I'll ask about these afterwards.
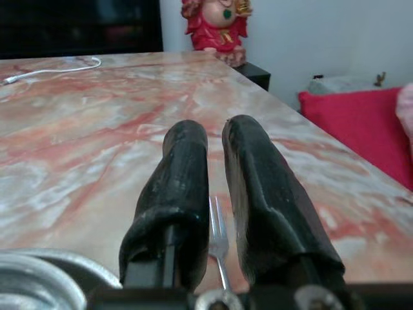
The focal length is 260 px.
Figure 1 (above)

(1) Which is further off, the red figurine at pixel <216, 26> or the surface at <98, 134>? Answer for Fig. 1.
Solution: The red figurine at pixel <216, 26>
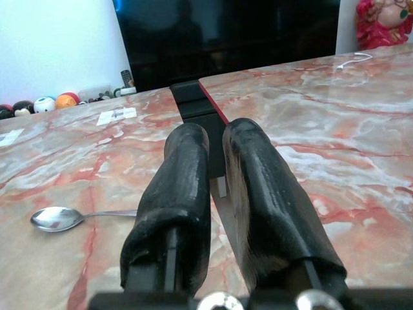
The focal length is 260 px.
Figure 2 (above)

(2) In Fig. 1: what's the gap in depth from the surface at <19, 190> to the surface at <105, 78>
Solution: 31.6 centimeters
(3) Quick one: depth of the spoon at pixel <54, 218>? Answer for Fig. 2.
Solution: 30.3 centimeters
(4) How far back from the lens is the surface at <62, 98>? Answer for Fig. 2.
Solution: 130.0 centimeters
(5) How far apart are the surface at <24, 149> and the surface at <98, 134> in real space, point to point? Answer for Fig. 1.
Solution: 9.0 centimeters
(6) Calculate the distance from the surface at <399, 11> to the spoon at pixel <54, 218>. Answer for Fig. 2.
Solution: 168.8 centimeters
